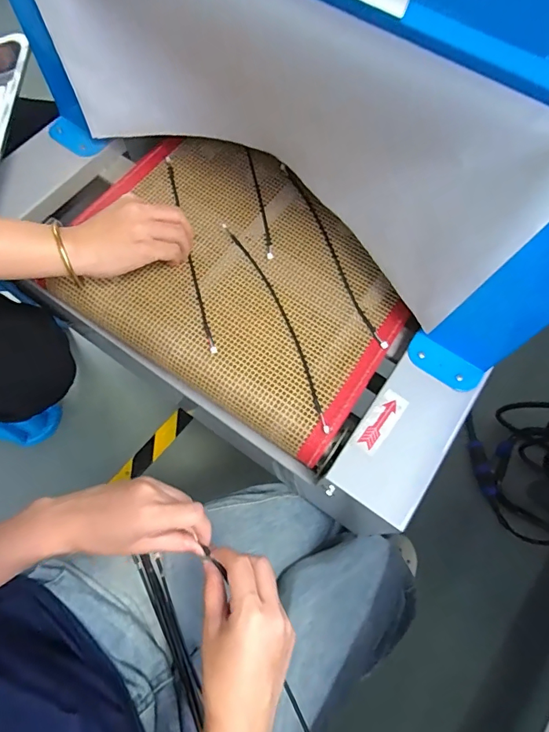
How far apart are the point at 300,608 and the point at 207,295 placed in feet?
1.19

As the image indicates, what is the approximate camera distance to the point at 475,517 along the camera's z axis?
101.1cm

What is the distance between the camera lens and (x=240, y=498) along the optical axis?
1.893 ft

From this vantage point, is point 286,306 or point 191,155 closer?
point 286,306

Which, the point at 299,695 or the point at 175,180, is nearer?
the point at 299,695

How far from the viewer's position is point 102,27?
1.353 ft

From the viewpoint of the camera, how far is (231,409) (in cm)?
46.8

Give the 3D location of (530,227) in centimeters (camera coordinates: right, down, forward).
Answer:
(17.5, -9.4, 30.0)

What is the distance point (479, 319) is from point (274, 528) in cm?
34.2

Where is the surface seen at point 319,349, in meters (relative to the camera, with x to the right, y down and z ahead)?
(0.049, -0.018, 0.476)

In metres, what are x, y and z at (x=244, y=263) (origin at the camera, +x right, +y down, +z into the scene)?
(-0.036, -0.120, 0.514)

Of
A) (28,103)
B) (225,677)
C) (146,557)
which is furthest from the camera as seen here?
(28,103)

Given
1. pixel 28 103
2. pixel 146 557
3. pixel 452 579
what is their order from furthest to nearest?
pixel 452 579 > pixel 28 103 > pixel 146 557

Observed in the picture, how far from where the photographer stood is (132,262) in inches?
17.53

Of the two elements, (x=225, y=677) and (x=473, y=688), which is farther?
(x=473, y=688)

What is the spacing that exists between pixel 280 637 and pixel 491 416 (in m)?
0.92

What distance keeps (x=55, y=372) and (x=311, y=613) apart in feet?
1.52

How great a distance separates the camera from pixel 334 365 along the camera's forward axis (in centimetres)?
46.9

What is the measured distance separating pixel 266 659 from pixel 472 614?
870 millimetres

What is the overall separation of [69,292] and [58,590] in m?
0.31

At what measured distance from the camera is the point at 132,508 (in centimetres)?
32.7

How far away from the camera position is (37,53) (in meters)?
0.50

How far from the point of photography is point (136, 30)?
0.40 m
